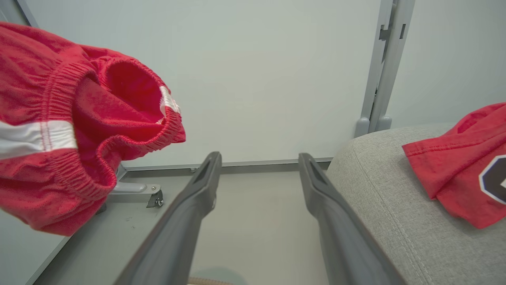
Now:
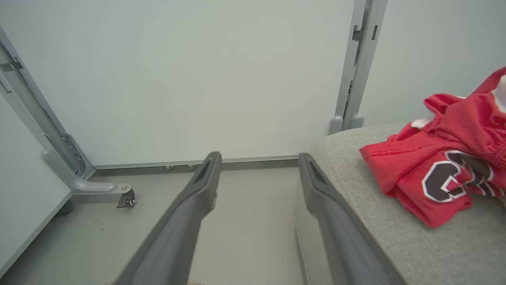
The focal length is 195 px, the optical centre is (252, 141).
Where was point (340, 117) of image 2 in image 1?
[366, 118]
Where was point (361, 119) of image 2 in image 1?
[389, 121]
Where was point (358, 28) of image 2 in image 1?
[385, 28]
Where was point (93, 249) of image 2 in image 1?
[125, 246]
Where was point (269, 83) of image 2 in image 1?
[292, 86]
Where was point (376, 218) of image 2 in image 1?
[413, 222]
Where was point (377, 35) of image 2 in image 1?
[405, 34]
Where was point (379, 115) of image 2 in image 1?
[409, 116]
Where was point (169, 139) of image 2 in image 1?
[195, 142]
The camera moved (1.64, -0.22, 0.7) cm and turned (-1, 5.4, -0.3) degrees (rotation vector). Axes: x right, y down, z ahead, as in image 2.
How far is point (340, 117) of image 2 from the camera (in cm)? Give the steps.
Same point in image 1: (366, 118)
Lens distortion: small
Without the rotation = (366, 118) rotated by (1, -5.4, 0.3) degrees = (343, 116)
Disparity in x = 343 - 340 = 3 px, too small to triangulate
Depth: about 62.9 cm
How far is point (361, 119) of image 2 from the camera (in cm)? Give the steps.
Same point in image 1: (389, 121)
Lens distortion: small
Without the rotation = (389, 121) rotated by (1, -5.4, 0.3) degrees = (364, 119)
Disparity in x = 364 - 361 = 3 px, too small to triangulate
Depth: about 63.2 cm
